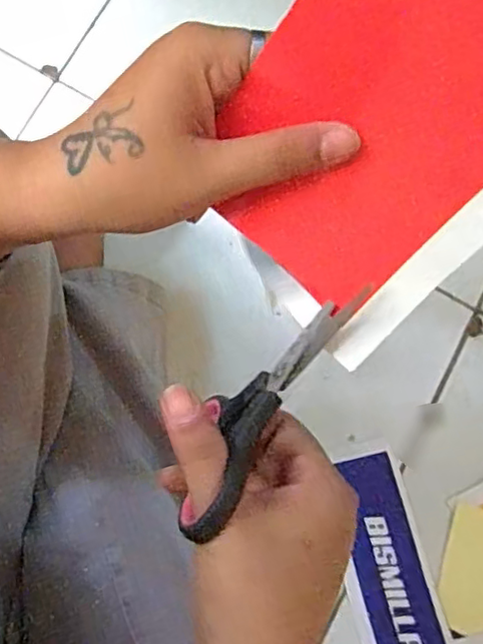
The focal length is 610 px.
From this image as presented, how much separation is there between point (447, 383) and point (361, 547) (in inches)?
5.72

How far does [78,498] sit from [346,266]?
0.227 metres

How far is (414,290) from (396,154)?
50 millimetres

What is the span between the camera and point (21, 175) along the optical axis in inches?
8.36

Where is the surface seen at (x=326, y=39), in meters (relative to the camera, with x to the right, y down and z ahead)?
(0.025, -0.093, 0.199)

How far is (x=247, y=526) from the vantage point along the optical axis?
9.25 inches

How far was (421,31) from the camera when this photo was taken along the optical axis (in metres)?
0.198

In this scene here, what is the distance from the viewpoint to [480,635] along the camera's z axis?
508 millimetres

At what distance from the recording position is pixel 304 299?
51.6 cm

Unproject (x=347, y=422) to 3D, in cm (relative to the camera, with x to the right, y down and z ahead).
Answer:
(7.5, 7.5, 50.9)

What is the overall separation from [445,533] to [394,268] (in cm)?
33.5

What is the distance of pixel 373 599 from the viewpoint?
1.645 ft

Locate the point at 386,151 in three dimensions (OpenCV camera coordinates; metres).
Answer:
(0.047, -0.061, 0.221)

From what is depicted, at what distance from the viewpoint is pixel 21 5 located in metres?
0.550

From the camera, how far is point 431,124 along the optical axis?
21.4 cm

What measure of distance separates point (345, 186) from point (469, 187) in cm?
4.0

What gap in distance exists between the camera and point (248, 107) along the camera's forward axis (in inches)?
8.35
